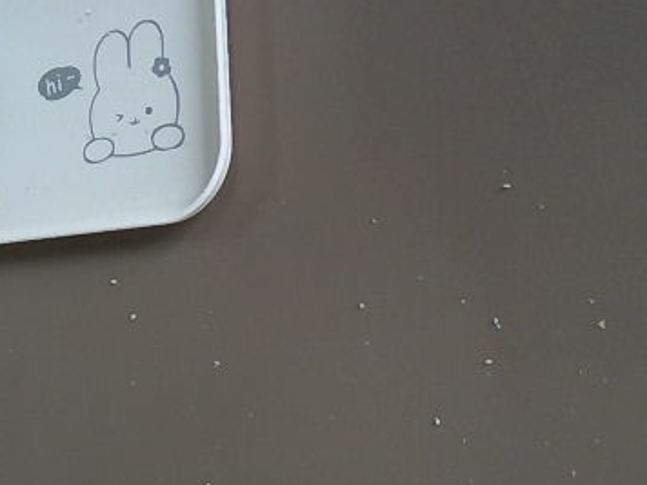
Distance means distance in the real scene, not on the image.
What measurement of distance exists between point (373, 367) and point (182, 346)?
9.3 cm

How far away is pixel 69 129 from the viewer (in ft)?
1.356

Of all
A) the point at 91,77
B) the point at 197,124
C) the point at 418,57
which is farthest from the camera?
the point at 91,77

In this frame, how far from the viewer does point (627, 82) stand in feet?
1.002

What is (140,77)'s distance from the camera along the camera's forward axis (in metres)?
0.396

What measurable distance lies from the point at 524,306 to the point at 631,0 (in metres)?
0.112

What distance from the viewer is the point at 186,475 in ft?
1.224

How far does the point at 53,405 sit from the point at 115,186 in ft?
0.380

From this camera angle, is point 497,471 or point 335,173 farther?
point 335,173

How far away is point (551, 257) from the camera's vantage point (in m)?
0.312

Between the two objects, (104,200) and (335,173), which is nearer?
(335,173)

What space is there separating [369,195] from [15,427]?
0.226m

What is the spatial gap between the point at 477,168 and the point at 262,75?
0.343 ft

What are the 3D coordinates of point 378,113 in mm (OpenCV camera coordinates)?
(22, -52, 344)

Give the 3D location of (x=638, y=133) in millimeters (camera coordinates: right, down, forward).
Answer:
(107, -37, 302)

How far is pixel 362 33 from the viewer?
1.147ft

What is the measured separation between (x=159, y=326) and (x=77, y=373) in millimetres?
56

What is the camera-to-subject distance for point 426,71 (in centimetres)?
33.7

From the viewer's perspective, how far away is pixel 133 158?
1.294 feet

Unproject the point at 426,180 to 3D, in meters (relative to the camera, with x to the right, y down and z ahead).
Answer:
(0.039, -0.024, 0.334)

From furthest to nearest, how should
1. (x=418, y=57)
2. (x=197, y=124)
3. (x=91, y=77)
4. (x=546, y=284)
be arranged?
(x=91, y=77) > (x=197, y=124) > (x=418, y=57) > (x=546, y=284)

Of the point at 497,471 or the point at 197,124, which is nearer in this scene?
the point at 497,471

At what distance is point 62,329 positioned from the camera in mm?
410
